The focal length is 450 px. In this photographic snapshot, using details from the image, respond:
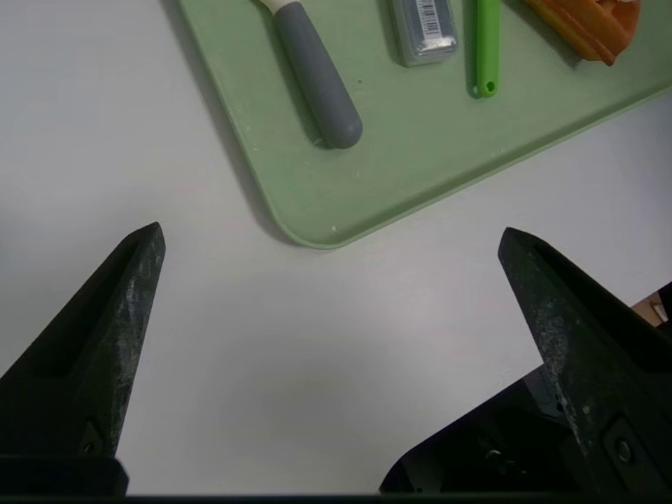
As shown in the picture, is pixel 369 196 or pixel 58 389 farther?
pixel 369 196

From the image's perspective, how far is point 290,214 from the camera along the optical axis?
0.874 feet

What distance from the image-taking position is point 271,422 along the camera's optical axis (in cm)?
26.3

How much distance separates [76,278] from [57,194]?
4.5 cm

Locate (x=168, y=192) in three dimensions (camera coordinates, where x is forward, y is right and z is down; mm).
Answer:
(243, -93, -33)

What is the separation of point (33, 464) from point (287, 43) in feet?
0.823

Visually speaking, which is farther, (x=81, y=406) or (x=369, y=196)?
(x=369, y=196)

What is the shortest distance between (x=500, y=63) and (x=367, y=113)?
109 mm

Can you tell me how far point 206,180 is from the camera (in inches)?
9.86

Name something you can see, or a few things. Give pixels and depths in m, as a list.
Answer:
- peeler (318,73): 0.255 m
- waffle wedge (594,28): 0.315 m

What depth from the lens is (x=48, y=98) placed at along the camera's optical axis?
0.728ft

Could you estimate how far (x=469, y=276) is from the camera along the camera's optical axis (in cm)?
31.2

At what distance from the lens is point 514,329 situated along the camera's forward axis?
0.326 meters

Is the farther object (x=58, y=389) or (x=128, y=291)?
(x=128, y=291)

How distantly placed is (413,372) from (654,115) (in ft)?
0.929

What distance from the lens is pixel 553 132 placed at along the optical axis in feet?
1.109

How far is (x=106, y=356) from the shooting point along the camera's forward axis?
0.079 metres

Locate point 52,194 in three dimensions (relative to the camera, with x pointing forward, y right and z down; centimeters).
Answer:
(22.2, -14.8, -3.0)
